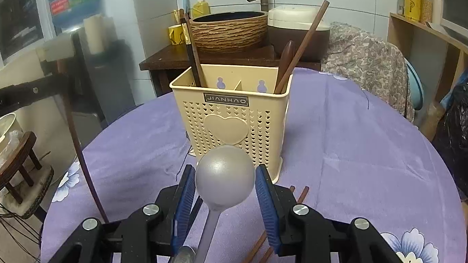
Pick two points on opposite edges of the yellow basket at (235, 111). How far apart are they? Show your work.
Real size ≈ 13.2 cm
Edge pixels: (180, 114), (284, 125)
Size in the image = sqrt((284 - 180)^2 + (125 - 114)^2) = 105 px
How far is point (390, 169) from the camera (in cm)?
26.6
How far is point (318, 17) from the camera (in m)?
0.209
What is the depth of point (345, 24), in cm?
83.3
